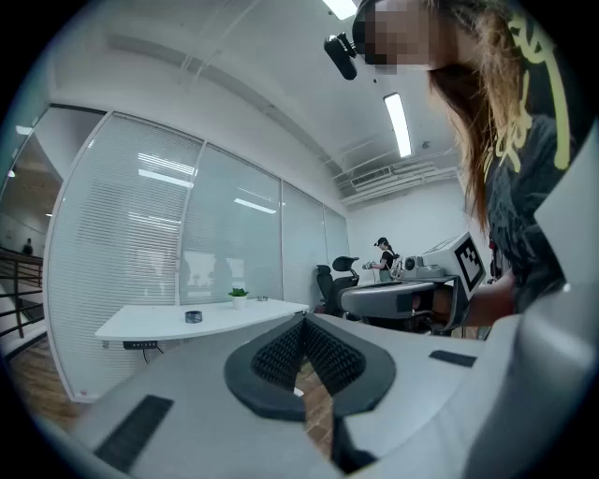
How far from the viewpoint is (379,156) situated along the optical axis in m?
2.392

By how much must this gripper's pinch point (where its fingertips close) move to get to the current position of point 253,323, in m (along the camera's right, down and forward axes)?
(-0.256, 0.373, 0.535)

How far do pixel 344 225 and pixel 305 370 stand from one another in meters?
3.003

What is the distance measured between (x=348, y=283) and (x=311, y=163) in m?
2.465

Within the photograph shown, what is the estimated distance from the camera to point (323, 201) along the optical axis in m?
2.747

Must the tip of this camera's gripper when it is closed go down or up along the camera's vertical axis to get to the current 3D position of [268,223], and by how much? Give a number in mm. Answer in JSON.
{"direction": "up", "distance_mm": 259}

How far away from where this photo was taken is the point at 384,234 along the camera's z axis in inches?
118.91

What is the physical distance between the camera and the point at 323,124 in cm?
202.9

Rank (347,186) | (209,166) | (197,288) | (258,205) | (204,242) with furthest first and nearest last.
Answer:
(347,186) → (258,205) → (209,166) → (204,242) → (197,288)

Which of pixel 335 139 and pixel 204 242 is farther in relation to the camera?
pixel 335 139

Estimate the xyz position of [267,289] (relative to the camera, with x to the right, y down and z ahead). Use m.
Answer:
(-0.370, 0.531, 1.455)

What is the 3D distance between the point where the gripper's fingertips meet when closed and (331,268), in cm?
255.7

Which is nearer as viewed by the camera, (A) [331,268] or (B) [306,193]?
(B) [306,193]

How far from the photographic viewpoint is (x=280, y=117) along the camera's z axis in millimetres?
1970

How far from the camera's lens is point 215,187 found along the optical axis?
1205 mm

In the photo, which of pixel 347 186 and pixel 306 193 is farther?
pixel 347 186

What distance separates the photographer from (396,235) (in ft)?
9.385

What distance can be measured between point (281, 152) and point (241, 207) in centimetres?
127.2

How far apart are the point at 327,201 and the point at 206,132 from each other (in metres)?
2.360

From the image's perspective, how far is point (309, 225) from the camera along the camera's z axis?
2.253 metres

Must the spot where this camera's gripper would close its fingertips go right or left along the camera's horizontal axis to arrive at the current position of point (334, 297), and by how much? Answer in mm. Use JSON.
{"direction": "right", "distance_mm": 274}

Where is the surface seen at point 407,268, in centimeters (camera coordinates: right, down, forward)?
(15.3, 4.1, 17.4)

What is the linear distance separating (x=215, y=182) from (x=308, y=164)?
1929mm

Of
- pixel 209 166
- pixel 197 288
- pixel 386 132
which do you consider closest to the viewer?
pixel 197 288

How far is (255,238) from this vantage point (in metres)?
1.462

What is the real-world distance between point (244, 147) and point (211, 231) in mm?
1153

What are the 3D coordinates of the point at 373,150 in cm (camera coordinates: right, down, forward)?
(153.0, -191.9, 250.1)
